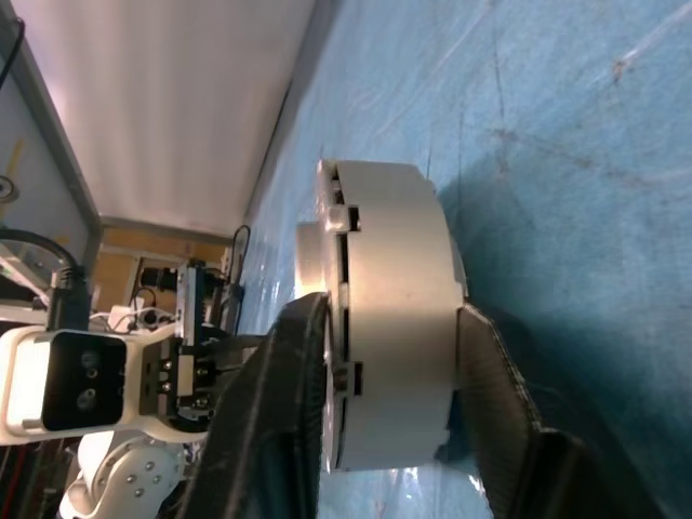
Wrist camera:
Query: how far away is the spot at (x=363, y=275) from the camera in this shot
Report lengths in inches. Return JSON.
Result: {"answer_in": 3.6}
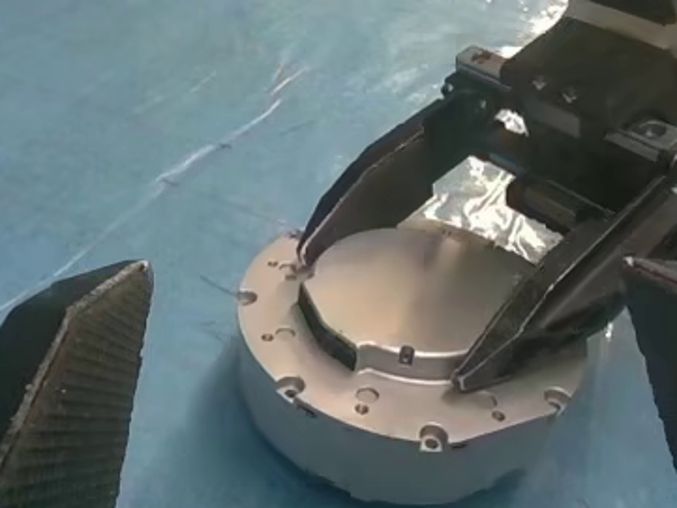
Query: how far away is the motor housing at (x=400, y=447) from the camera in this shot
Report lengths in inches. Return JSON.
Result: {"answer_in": 6.7}
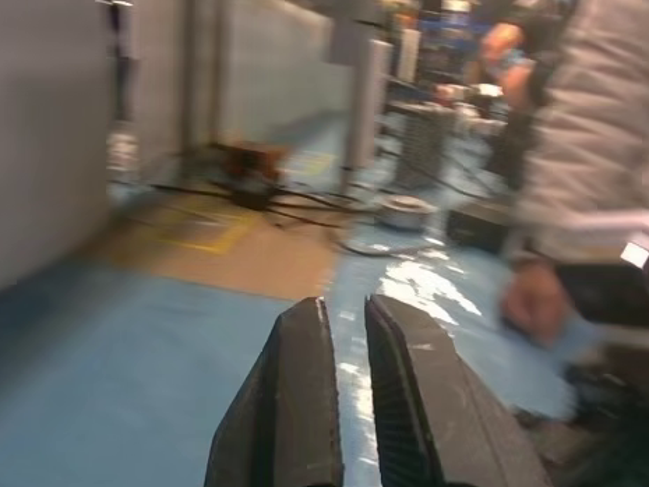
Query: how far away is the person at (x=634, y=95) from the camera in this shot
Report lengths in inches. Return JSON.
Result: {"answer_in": 21.2}
